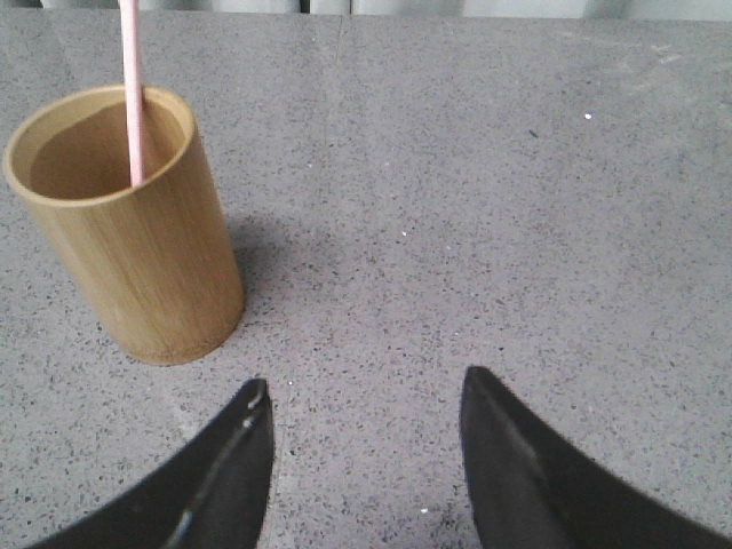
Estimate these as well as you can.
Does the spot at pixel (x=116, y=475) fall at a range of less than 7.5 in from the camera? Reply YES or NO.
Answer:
NO
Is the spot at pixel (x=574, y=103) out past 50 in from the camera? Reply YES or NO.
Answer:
NO
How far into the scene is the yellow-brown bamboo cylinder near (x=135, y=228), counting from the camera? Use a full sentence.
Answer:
The camera is separated from the yellow-brown bamboo cylinder near (x=135, y=228) by 23.6 cm.
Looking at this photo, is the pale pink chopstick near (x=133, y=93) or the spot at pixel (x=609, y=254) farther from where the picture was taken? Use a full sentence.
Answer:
Measured from the camera, the farther of the pale pink chopstick near (x=133, y=93) and the spot at pixel (x=609, y=254) is the spot at pixel (x=609, y=254).
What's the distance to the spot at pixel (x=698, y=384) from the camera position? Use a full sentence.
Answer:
In camera coordinates, the spot at pixel (x=698, y=384) has a depth of 31.2 cm.
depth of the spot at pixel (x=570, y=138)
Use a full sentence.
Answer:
From the viewpoint of this photo, the spot at pixel (x=570, y=138) is 45.2 cm away.
